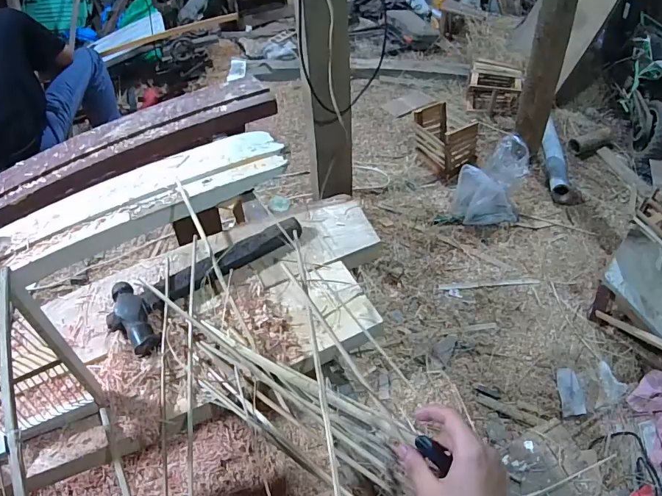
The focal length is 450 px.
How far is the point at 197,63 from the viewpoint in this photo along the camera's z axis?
2.036 m

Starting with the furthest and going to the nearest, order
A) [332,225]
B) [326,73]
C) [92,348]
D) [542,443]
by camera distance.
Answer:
[326,73]
[332,225]
[92,348]
[542,443]

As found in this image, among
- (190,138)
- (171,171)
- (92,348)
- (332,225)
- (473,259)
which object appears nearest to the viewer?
(92,348)

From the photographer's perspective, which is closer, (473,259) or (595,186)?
(473,259)

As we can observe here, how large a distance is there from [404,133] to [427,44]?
3.373 ft

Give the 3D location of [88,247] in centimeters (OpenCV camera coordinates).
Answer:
(-38.8, -1.0, 65.6)

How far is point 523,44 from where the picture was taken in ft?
7.411

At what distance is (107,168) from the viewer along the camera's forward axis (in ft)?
2.593

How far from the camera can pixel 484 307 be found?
120.6cm

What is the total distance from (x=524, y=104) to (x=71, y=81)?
1637 mm

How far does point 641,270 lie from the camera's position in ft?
3.573

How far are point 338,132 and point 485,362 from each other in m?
0.716

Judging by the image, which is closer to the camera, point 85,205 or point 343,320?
point 343,320

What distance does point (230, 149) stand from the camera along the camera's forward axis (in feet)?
2.499

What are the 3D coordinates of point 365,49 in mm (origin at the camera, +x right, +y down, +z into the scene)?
(201, -1076, 2266)

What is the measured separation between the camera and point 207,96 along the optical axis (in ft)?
2.919

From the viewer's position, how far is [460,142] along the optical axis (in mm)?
1580

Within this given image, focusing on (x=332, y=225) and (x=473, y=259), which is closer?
(x=332, y=225)

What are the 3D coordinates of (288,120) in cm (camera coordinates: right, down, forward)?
(-17.4, -55.2, 189.7)

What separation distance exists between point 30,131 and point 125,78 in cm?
119.3

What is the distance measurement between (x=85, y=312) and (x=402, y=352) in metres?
0.774

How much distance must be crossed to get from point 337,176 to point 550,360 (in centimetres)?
78.3

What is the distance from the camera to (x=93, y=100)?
158.4cm
